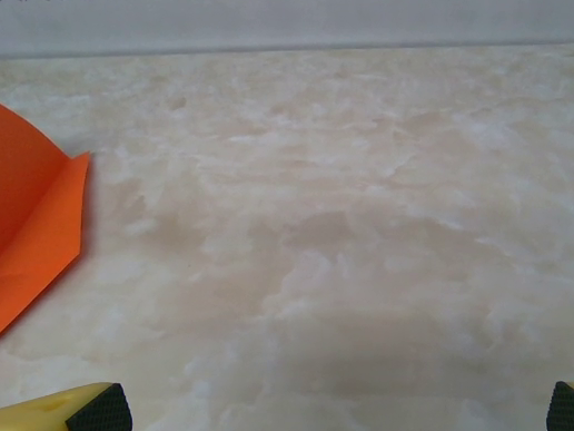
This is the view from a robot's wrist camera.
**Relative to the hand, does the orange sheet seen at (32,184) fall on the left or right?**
Left.

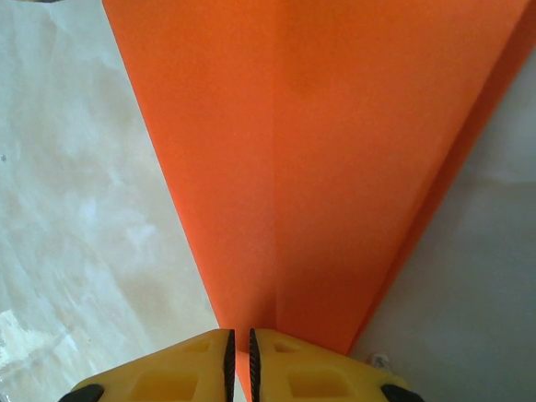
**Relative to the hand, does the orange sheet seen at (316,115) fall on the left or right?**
Right.

